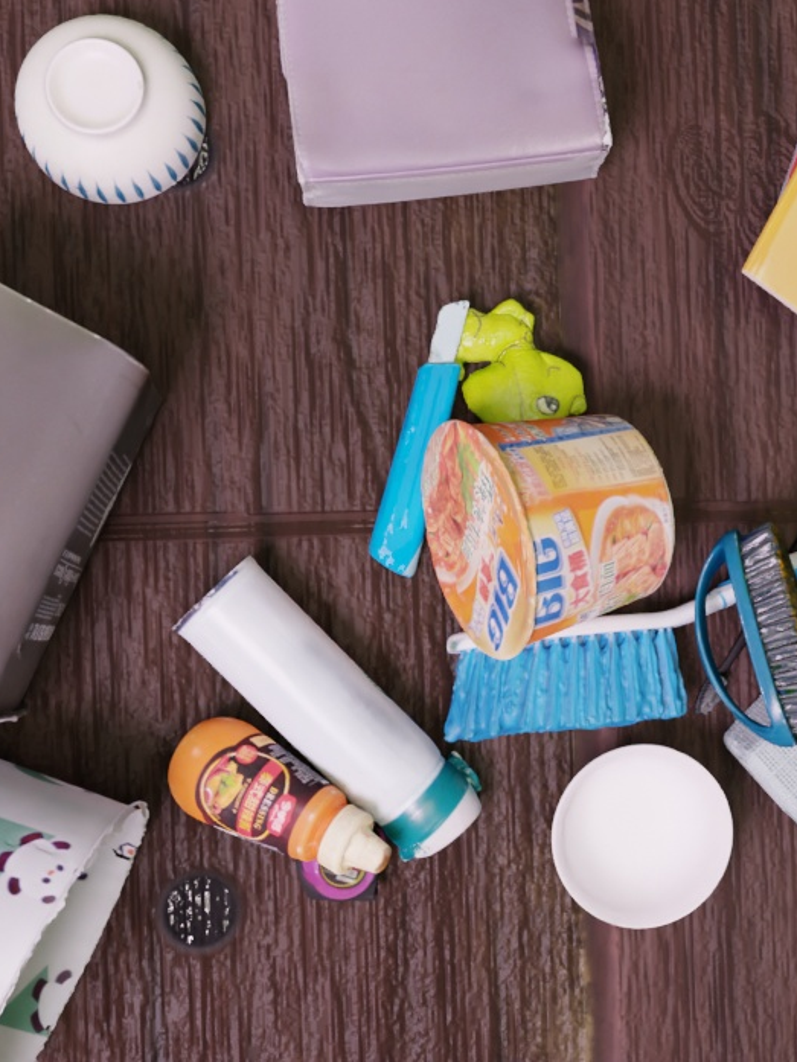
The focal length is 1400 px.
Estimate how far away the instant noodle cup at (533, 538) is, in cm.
87.8
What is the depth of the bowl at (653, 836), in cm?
92.7
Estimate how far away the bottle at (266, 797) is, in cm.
87.3
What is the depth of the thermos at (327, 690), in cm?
90.0
